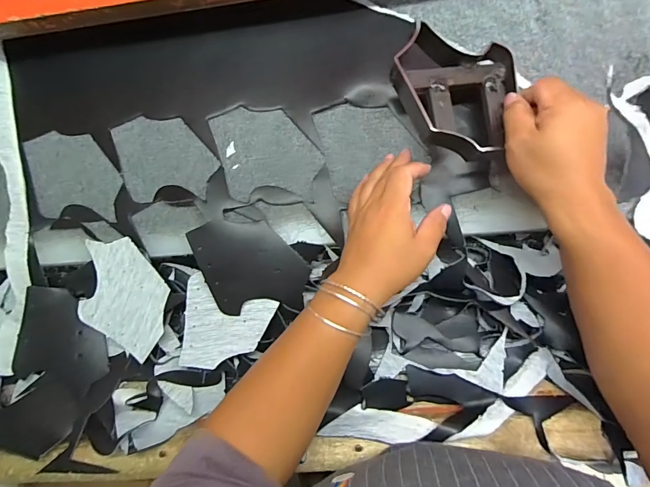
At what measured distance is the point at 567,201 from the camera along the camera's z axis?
309 millimetres

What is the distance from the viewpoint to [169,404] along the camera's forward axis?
1.346 ft

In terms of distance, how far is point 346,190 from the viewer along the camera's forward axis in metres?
0.415

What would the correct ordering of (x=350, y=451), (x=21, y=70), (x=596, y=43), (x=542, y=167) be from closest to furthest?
(x=542, y=167), (x=350, y=451), (x=596, y=43), (x=21, y=70)

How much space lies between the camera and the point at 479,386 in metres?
0.383

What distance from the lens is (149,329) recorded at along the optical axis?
0.416 metres

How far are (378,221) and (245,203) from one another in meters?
0.169

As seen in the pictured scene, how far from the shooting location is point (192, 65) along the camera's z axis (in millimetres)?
465

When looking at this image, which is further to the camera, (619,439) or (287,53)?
(287,53)

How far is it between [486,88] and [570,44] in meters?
0.131

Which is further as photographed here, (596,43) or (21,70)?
(21,70)

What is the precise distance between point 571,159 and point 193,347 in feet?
1.307

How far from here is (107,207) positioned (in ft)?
1.426

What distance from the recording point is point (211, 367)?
0.396 meters

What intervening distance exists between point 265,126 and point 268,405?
29.7 centimetres

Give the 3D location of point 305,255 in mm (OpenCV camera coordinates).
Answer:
(-22, 13, 408)

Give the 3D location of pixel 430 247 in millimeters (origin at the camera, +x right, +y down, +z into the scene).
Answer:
(94, 4, 336)

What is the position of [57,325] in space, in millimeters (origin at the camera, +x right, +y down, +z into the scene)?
(-315, 97, 434)

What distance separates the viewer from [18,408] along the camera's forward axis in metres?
0.404

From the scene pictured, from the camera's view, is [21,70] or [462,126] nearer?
[462,126]

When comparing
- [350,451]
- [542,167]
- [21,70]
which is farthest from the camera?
[21,70]

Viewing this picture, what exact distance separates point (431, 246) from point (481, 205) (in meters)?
0.106

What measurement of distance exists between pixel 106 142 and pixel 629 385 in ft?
1.871
